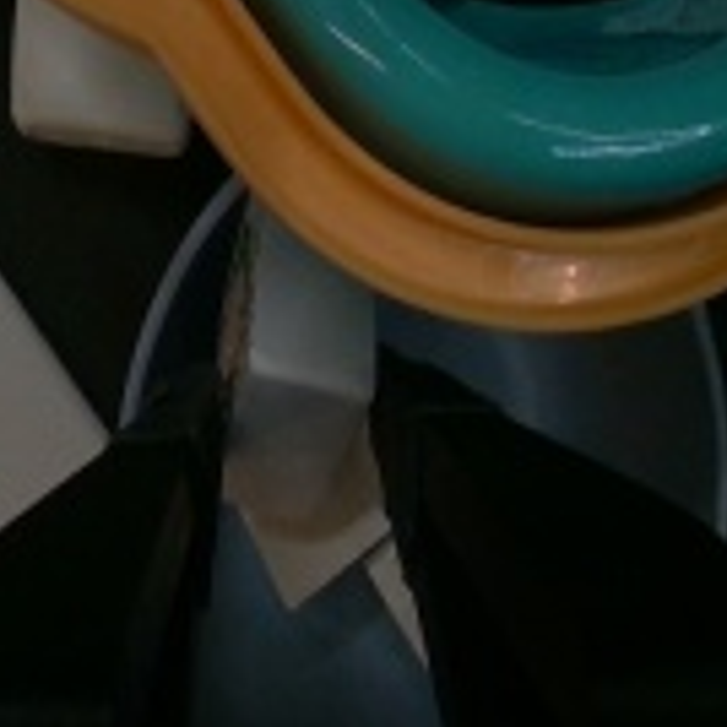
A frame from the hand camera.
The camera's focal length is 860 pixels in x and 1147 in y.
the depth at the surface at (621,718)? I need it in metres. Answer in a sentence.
Looking through the camera, the surface at (621,718) is about 0.076m away.

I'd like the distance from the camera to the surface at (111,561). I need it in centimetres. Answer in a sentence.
Looking through the camera, the surface at (111,561) is about 8.6cm away.

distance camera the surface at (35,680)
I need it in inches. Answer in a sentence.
The surface at (35,680) appears at a camera distance of 2.8in.

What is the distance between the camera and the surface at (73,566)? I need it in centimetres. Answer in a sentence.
The range from the camera to the surface at (73,566) is 8.4cm.

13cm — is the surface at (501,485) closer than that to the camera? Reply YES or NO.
YES

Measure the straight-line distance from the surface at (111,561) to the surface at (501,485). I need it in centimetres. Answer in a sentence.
A straight line from the surface at (111,561) to the surface at (501,485) would be 4.4cm long.

